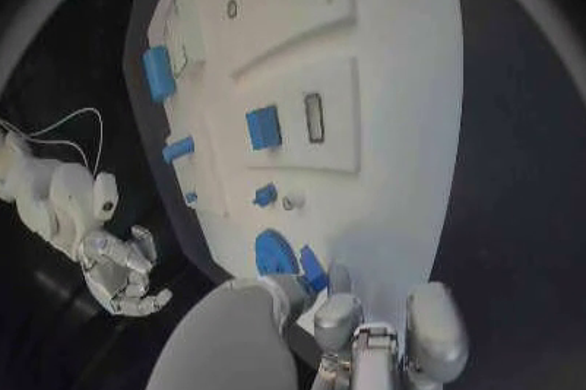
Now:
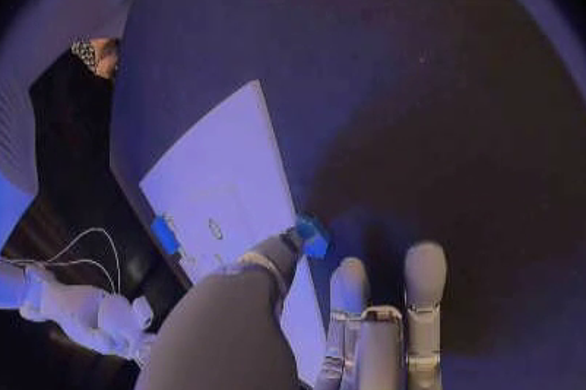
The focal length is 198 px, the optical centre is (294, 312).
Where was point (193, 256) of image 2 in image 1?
[189, 93]
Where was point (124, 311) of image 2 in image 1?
[83, 188]
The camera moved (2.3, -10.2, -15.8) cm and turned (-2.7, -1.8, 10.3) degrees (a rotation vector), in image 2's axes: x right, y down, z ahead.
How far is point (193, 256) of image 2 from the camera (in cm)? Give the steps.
In image 1: (189, 93)
Lens distortion: too large to triangulate
Depth by eye ~ 30.1 cm
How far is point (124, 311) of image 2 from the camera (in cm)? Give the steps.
In image 1: (83, 188)
Lens distortion: too large to triangulate
Depth by eye ~ 33.9 cm
